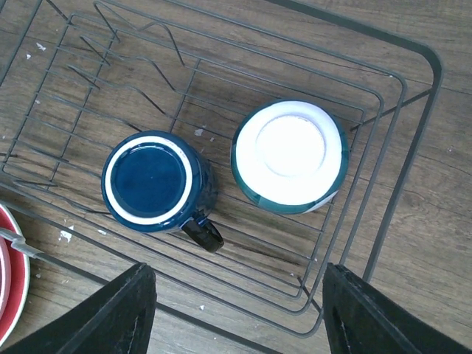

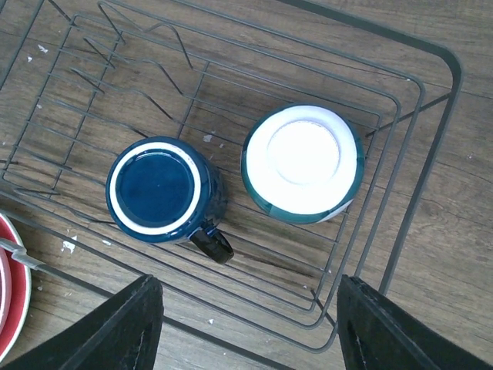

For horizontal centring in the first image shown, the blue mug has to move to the right.
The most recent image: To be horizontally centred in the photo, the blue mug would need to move right.
